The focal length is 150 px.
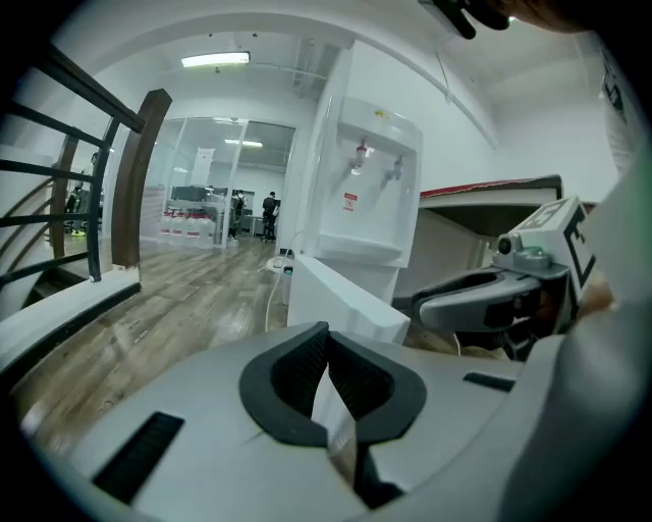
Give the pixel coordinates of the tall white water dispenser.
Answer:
[365,188]

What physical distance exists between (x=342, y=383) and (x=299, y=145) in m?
3.072

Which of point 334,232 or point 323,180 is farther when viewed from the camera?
point 334,232

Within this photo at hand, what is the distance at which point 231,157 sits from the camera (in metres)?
2.082

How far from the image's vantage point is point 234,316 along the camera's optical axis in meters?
0.658

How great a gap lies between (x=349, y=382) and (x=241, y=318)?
0.752 m

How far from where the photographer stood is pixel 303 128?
2250mm

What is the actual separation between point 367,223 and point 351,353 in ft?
1.177

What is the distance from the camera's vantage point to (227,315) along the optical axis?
649 mm

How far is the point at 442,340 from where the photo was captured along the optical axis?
0.671 metres

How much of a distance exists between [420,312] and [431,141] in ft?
4.570

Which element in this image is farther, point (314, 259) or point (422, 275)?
point (422, 275)

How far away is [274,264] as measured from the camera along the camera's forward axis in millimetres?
1594

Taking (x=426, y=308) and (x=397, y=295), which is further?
(x=397, y=295)

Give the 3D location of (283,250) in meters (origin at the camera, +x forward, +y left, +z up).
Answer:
(2.582, 0.742, 0.142)

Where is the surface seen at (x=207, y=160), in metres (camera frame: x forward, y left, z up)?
(1.919, 1.999, 1.643)

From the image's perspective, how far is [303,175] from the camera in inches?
95.74

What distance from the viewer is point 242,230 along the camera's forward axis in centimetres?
452.8
